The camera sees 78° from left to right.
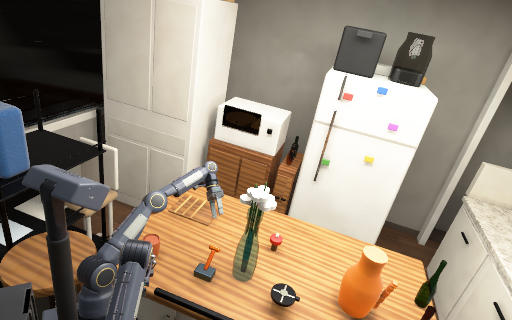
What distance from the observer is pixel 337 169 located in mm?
2647

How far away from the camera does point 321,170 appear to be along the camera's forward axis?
269.5cm

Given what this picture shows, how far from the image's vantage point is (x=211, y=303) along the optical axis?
4.738 feet

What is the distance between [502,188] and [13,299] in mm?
3435

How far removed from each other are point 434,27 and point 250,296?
2954 millimetres

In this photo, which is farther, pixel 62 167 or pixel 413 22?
pixel 413 22

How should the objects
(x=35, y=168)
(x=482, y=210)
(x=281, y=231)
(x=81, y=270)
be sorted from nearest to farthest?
(x=35, y=168) < (x=81, y=270) < (x=281, y=231) < (x=482, y=210)

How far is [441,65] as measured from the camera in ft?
10.078

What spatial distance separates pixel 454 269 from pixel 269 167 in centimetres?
180.8

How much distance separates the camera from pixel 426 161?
3450 millimetres

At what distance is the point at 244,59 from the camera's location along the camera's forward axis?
3.649m

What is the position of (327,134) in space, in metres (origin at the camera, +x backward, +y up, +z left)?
(-2.530, 0.205, -0.575)

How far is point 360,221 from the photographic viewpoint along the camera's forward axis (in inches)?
108.72

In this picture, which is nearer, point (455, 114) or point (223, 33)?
point (223, 33)

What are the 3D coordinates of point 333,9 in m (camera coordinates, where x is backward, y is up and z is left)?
(-3.178, 1.521, -0.783)

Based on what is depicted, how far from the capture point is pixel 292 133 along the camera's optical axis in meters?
3.806

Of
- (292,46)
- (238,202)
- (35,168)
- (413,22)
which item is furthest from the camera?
(292,46)

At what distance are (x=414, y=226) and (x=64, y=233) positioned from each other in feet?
12.636

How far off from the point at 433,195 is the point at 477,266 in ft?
4.297

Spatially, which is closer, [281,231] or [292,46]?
[281,231]

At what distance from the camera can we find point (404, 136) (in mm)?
2384

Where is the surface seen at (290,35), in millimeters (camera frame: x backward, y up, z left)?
(-3396, 1345, -373)

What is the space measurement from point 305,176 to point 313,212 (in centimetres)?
36.4
